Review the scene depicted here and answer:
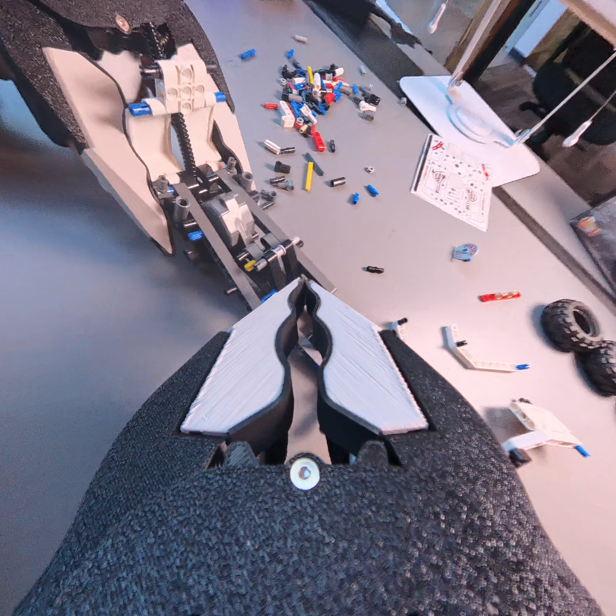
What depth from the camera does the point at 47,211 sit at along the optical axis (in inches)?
7.50

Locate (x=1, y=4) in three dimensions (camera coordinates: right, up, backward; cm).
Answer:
(-12.8, 12.7, -10.8)

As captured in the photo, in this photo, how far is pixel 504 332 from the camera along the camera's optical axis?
0.27m

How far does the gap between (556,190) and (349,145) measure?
1.155 ft

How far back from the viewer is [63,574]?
43 millimetres

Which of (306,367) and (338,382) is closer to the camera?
(338,382)

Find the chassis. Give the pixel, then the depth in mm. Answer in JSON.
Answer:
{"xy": [230, 217], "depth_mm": 166}

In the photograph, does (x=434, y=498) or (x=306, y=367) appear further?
(x=306, y=367)

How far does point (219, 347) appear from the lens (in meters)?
0.09

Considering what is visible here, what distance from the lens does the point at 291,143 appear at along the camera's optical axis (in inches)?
11.28

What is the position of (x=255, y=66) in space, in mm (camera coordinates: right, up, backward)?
(-65, 300, -320)

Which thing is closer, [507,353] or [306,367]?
[306,367]

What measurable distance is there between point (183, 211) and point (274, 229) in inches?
2.23

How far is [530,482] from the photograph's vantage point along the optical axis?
210 mm

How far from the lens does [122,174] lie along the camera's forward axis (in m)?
0.14

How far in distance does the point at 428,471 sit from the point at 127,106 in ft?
0.63

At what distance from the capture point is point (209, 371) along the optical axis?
3.13 inches

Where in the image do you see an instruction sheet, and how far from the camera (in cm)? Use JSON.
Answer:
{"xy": [453, 180], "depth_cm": 33.8}

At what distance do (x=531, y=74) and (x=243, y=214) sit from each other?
157.79 inches

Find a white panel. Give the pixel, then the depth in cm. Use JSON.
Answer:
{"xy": [540, 427], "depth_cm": 19.8}
